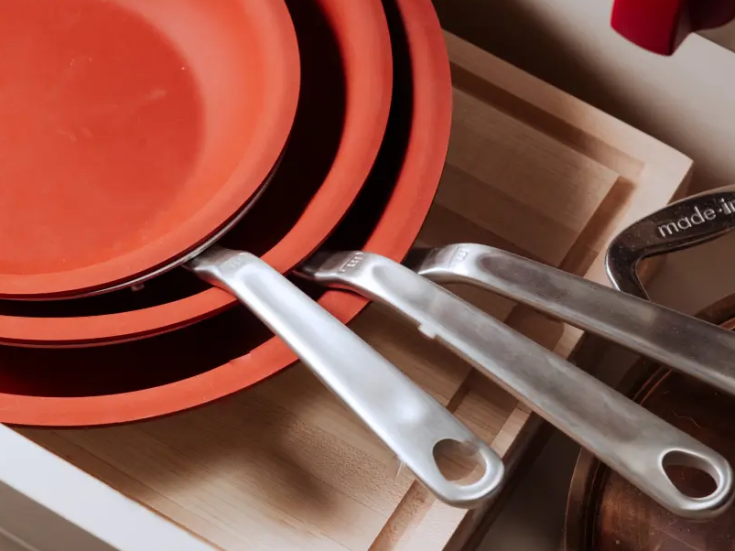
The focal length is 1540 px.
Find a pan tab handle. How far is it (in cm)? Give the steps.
Pixel: (357, 375)
Edges: (210, 248), (492, 494)
Span in the image = sqrt((492 - 210)^2 + (494 - 248)^2) = 374 px
Real span: about 14.8 cm
Distance from the camera = focal length * real span / span in the image = 1540 * 14.8 / 374 = 60.9 cm
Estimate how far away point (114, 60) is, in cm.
76.5
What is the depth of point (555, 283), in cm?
62.9
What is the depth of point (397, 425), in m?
0.59
